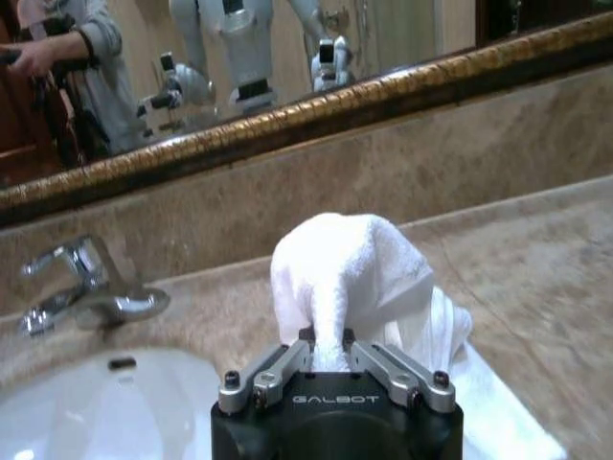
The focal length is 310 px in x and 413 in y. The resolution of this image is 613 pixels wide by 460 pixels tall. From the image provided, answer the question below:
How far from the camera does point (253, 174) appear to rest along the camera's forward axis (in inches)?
18.97

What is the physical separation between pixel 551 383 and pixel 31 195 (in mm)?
714

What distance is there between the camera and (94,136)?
4.749 feet

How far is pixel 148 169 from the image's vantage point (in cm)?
47.8

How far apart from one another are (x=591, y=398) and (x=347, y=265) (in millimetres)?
209

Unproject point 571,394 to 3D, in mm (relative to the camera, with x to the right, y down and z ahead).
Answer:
(204, 94, 240)

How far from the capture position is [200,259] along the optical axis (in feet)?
1.74

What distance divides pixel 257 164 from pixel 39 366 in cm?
38.7

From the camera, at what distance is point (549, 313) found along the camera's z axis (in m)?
0.30

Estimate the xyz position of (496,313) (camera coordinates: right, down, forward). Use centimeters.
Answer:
(19.2, 6.1, 31.8)

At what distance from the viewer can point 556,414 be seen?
231 mm

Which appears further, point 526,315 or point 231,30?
point 231,30

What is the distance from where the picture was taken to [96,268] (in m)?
0.44

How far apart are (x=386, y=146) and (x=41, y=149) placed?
1968 millimetres

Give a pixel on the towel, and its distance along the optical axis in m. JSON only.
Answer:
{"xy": [350, 277], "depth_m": 0.198}

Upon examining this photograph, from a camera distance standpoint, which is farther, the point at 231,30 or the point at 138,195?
the point at 231,30

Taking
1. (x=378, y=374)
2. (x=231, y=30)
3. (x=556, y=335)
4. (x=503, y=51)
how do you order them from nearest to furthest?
(x=378, y=374) < (x=556, y=335) < (x=503, y=51) < (x=231, y=30)

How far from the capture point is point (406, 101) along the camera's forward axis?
43.5cm
